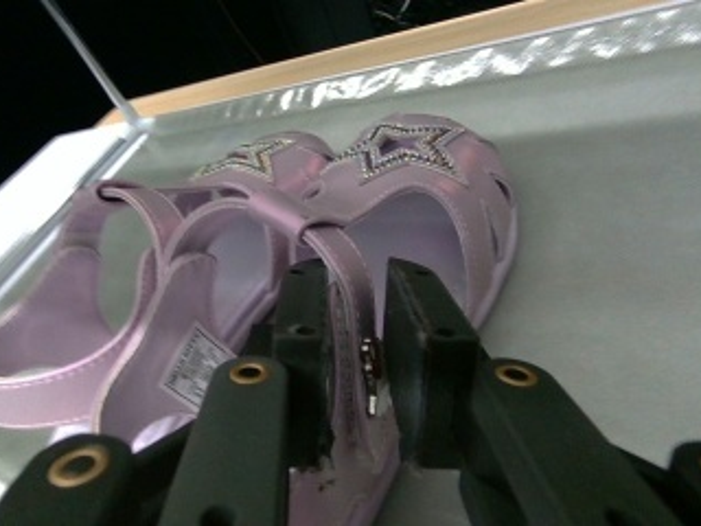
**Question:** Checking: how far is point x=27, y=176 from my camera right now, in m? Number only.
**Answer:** 0.421

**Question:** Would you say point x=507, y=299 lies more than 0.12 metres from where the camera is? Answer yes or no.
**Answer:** yes

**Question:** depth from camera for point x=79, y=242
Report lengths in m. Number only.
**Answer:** 0.153

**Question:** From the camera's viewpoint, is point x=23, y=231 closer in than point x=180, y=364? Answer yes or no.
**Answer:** no

